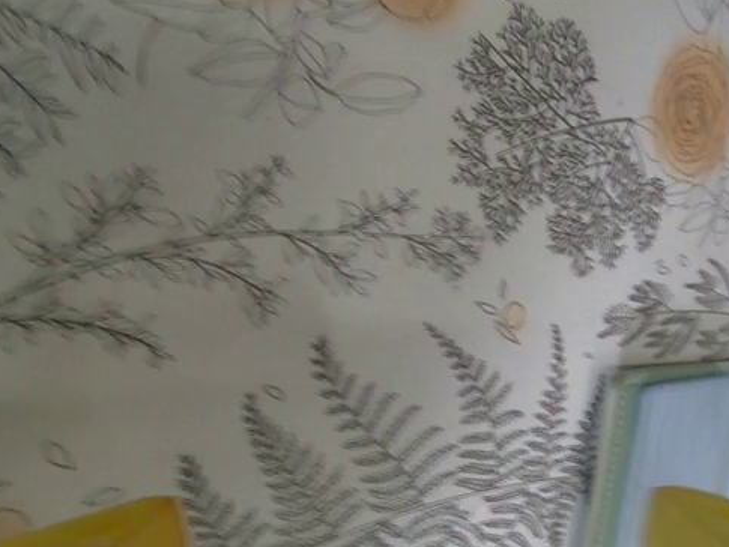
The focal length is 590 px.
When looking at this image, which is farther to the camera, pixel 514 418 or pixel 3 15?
pixel 514 418

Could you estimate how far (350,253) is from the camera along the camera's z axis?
5.29 inches

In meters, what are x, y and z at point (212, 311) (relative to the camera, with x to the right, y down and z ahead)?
(-0.031, 0.008, 0.123)

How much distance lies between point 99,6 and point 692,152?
16.7 cm

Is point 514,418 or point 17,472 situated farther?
point 514,418

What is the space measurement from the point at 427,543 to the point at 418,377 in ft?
0.16

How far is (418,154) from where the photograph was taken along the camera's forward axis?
0.14 m

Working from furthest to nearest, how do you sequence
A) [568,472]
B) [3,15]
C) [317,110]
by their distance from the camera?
1. [568,472]
2. [317,110]
3. [3,15]

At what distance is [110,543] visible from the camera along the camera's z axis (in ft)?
0.25

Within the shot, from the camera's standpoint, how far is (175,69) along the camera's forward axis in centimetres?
11.4

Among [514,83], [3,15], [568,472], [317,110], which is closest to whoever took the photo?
[3,15]

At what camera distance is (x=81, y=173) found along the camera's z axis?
110 millimetres

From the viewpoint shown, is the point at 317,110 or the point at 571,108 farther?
the point at 571,108

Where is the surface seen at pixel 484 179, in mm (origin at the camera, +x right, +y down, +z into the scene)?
(30, -24, 148)

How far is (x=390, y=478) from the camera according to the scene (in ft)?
0.48

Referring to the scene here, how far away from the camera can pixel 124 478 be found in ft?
0.39

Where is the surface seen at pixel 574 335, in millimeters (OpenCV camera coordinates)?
(62, 18, 169)

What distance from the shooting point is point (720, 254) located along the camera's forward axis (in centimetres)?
19.5

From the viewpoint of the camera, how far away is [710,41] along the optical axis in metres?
0.18

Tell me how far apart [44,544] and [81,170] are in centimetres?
6.4

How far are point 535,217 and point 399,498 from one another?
83 millimetres

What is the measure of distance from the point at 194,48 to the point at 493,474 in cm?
13.0

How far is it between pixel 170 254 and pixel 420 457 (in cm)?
8.0
